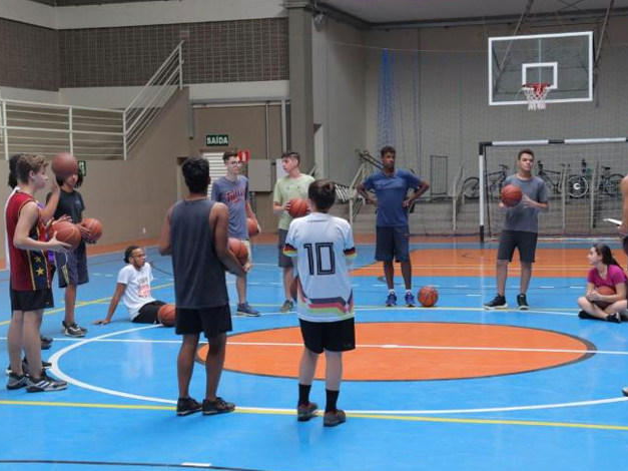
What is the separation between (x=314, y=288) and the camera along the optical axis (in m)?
6.16

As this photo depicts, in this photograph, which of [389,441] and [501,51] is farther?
[501,51]

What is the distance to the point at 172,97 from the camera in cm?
2494

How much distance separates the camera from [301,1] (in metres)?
23.5

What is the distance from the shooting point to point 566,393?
6.87 meters

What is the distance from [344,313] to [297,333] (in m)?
3.65

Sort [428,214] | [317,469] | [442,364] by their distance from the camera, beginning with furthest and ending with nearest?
[428,214] > [442,364] > [317,469]

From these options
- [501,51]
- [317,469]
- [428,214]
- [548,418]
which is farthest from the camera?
[428,214]

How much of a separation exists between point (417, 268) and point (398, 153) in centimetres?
1221

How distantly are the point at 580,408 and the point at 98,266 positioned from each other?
1247 cm

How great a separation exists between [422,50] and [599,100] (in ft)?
17.3

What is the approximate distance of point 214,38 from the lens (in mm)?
24776

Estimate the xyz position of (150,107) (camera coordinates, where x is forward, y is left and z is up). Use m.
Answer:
(25.00, 4.42, 3.45)

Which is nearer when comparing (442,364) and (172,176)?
(442,364)

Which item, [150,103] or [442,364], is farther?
[150,103]

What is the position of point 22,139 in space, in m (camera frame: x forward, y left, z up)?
(21.13, 6.66, 2.19)

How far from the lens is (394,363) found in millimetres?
8068

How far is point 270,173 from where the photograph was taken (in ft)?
81.7

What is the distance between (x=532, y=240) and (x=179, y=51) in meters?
16.0

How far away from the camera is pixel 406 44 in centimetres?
2733

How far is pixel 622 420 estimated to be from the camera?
6.11 m

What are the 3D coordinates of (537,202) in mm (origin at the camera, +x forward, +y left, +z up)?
(10927, -2645, 386)

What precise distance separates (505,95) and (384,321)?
33.5 feet
